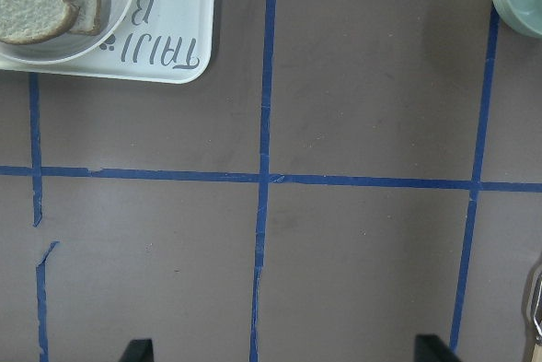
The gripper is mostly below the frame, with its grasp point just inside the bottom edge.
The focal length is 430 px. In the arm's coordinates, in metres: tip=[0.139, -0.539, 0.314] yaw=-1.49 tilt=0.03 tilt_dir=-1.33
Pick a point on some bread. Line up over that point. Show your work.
Bread: pixel (25, 6)
Spot straight below the gripper: (251, 213)
Gap right in the picture: about -0.209 m
Gap up in the picture: about 0.210 m
Picture right, in the arm's axes = (cos(yaw), sin(yaw)) = (cos(-1.49), sin(-1.49)) = (0.081, -0.997)
Picture up, in the arm's axes = (-sin(yaw), cos(yaw)) = (0.997, 0.081)
Move = gap right * picture right + gap up * picture up = -0.209 * (0.081, -0.997) + 0.210 * (0.997, 0.081) = (0.192, 0.225) m
Goal = tip + move = (0.139, -0.539) + (0.192, 0.225) = (0.331, -0.314) m
Length of the move = sqrt(0.192^2 + 0.225^2) = 0.296 m
Lined up already (within 0.02 m)? 0.296 >= 0.02, so no
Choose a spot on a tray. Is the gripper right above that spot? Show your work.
Tray: pixel (160, 44)
Spot straight below the gripper: (251, 213)
Gap right in the picture: about -0.090 m
Gap up in the picture: about 0.181 m
Picture right, in the arm's axes = (cos(yaw), sin(yaw)) = (cos(-1.49), sin(-1.49)) = (0.081, -0.997)
Picture up, in the arm's axes = (-sin(yaw), cos(yaw)) = (0.997, 0.081)
Move = gap right * picture right + gap up * picture up = -0.090 * (0.081, -0.997) + 0.181 * (0.997, 0.081) = (0.173, 0.104) m
Goal = tip + move = (0.139, -0.539) + (0.173, 0.104) = (0.312, -0.435) m
Length of the move = sqrt(0.173^2 + 0.104^2) = 0.202 m
Lined up (within 0.02 m)? 0.202 >= 0.02, so no
